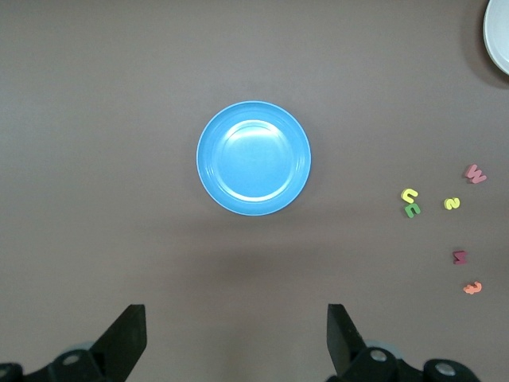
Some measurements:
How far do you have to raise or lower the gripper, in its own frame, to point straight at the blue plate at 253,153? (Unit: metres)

The gripper should go 0.10 metres up.

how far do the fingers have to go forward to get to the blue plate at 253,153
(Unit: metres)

Roughly 0.39 metres ahead of the tips.

